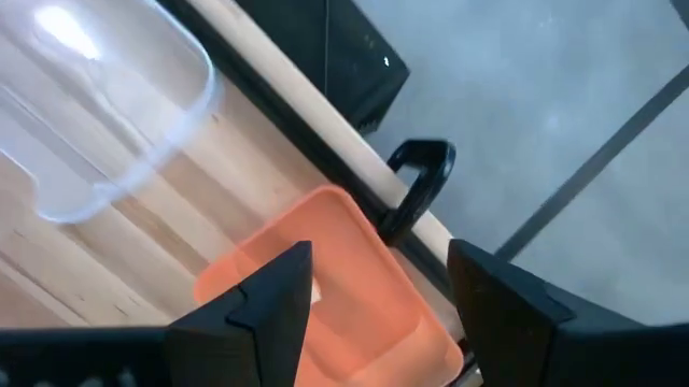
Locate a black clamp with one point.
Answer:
(416, 176)

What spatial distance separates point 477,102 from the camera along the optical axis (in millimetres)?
1193

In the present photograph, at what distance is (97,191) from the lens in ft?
0.923

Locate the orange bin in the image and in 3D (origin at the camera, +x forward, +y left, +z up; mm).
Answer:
[322,268], at (317, 25, -67)

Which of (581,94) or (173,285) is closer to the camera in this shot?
(173,285)

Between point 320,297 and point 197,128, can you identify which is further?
point 320,297

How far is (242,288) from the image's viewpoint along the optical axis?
0.073m

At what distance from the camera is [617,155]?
1297 millimetres

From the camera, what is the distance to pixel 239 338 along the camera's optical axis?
0.055m

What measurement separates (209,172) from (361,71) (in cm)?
44.1

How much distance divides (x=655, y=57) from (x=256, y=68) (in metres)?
1.602

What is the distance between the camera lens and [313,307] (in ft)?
1.054

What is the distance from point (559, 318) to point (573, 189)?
4.809 feet

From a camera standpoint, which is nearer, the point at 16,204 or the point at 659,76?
the point at 16,204

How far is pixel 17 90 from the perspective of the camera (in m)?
0.264

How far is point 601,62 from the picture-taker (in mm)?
1239

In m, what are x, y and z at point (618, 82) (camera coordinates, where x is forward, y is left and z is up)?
(1.259, -0.980, 0.409)

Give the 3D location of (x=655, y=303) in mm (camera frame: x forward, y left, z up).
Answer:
(1405, -1242, -447)

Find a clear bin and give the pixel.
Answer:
(97, 118)

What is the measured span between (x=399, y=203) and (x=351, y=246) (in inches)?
2.31
